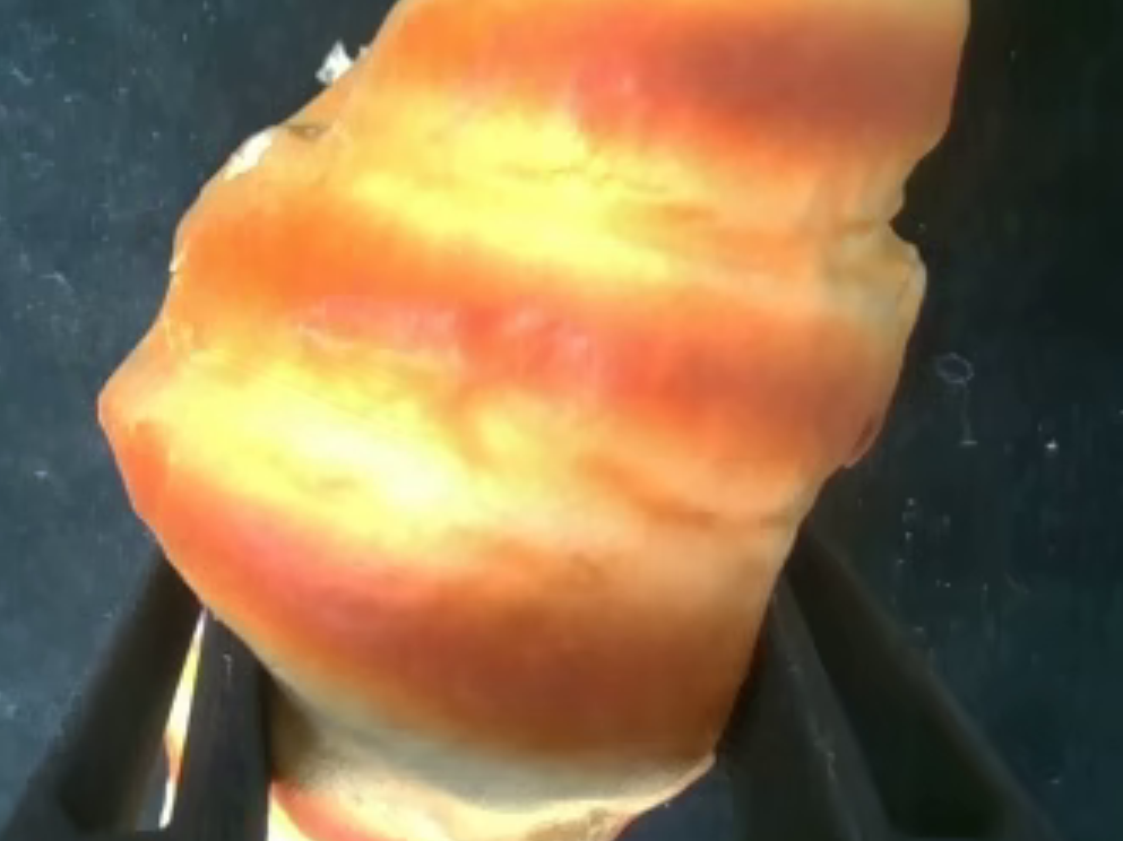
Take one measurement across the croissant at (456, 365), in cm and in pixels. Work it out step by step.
True span ≈ 6.5 cm
Edge pixels: (182, 227), (794, 536)
Span in pixels = √((794 − 182)² + (536 − 227)²) = 686 px
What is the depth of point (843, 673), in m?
0.107
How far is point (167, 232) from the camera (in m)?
0.114
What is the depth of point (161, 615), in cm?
11.3
